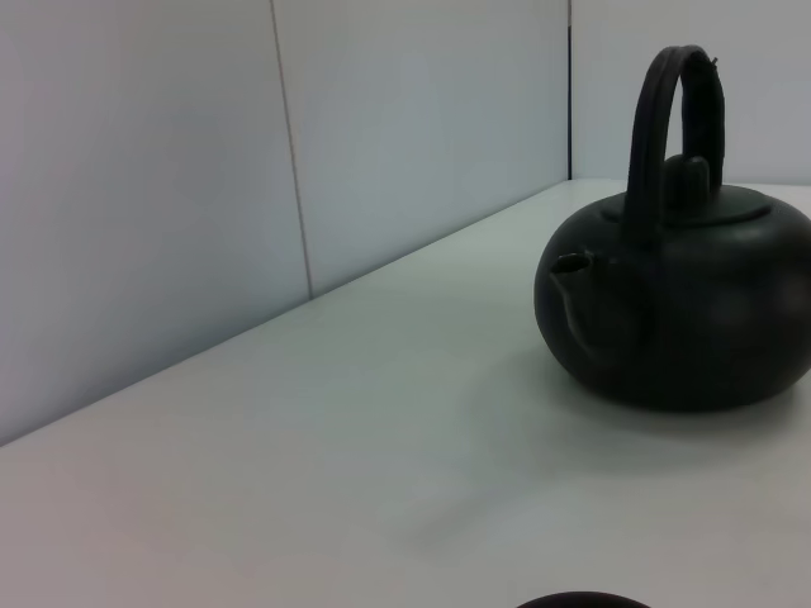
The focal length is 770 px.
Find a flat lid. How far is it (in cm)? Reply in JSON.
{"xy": [708, 203], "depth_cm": 34.1}
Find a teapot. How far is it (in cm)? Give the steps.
Location: (678, 317)
Opposite edges: (672, 47), (672, 411)
Apparent size = 411 - 47 = 364 px
Actual size: about 15.7 cm
Distance = focal length * actual size / apparent size = 770 * 15.7 / 364 = 33.2 cm
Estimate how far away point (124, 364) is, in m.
0.447
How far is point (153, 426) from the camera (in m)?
0.390
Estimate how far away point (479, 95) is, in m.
0.694
